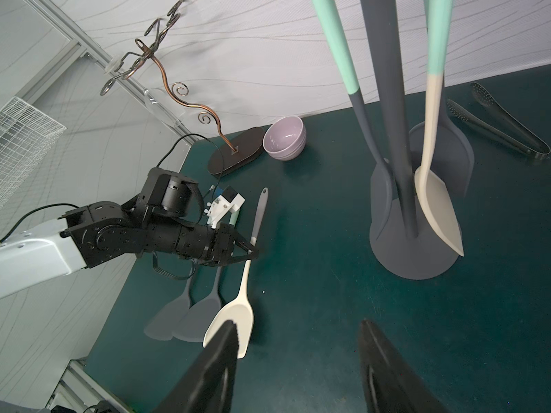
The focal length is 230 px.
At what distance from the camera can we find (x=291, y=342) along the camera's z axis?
0.406 m

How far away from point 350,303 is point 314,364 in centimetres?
10.8

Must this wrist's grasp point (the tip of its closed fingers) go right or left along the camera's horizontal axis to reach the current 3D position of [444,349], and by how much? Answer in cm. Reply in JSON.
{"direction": "right", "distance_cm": 21.9}

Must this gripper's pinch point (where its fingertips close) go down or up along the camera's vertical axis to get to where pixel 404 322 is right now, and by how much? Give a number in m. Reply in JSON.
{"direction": "down", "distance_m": 0.113}

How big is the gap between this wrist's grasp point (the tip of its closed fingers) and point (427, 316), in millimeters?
327

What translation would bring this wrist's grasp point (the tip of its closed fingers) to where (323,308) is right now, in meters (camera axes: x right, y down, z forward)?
(0.079, 0.118, 0.308)

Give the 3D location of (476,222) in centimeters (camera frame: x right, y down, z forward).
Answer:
(31.8, 2.4, 34.1)

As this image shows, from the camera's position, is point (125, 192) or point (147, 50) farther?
point (125, 192)

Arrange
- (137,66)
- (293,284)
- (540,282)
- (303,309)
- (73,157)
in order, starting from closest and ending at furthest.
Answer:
(540,282) → (303,309) → (293,284) → (137,66) → (73,157)

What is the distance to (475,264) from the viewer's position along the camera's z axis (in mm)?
319

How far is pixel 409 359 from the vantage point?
1.025ft

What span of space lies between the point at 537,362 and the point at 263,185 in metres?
0.556

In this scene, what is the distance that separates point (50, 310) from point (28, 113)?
444 mm

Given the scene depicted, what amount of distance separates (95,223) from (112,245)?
3.5cm

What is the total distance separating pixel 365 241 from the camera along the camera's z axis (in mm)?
419

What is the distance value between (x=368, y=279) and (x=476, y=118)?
346mm

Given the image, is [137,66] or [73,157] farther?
[73,157]

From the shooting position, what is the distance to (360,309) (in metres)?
0.374

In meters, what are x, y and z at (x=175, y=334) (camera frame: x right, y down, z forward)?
(-0.201, 0.242, 0.497)

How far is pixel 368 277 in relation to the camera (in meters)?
0.388

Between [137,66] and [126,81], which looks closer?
[137,66]

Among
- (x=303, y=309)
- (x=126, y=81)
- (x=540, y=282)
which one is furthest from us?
(x=126, y=81)

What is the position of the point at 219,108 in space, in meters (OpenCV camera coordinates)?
(-0.177, -0.298, 0.762)

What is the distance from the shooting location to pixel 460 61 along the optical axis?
0.435 m

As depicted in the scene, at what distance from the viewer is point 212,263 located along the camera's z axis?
42.3cm

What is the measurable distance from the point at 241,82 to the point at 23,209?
599mm

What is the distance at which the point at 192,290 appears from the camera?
582 mm
